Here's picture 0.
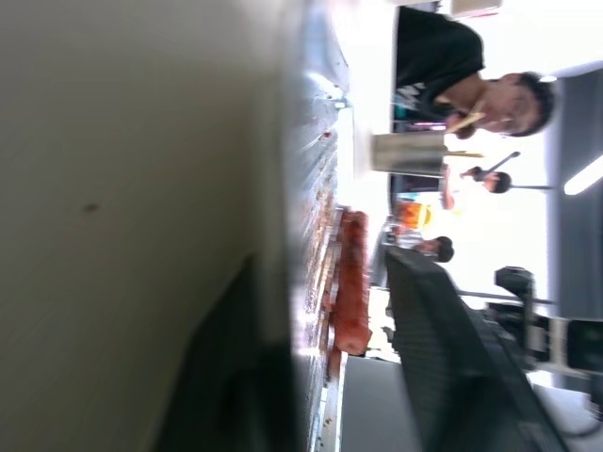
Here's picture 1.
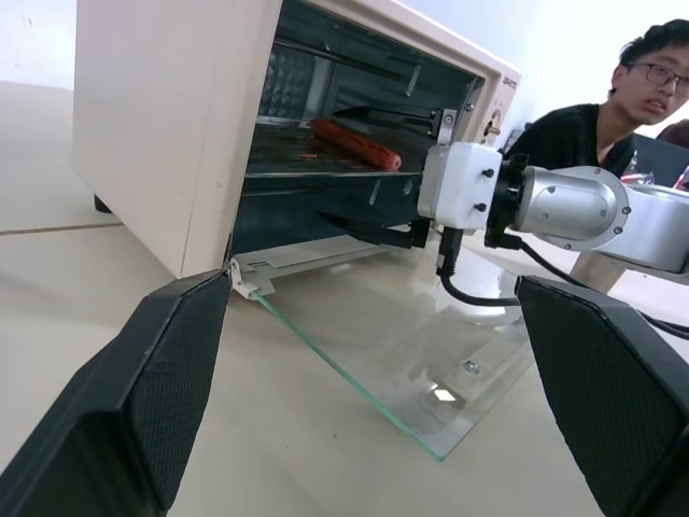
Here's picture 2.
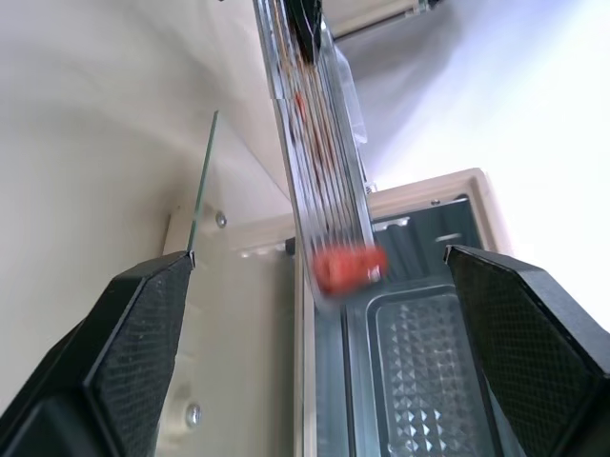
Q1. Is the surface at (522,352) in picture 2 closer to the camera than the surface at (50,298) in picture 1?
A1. yes

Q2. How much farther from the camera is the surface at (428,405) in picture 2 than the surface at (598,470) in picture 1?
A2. 12.8 inches

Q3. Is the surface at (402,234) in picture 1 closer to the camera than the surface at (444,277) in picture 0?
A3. no

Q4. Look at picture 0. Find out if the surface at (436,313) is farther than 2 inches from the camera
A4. yes

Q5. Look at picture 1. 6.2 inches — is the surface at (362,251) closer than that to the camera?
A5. no

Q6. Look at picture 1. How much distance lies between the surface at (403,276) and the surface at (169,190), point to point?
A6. 8.4 inches

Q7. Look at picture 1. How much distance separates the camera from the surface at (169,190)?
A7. 9.2 inches

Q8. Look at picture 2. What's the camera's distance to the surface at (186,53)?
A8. 13.2 inches

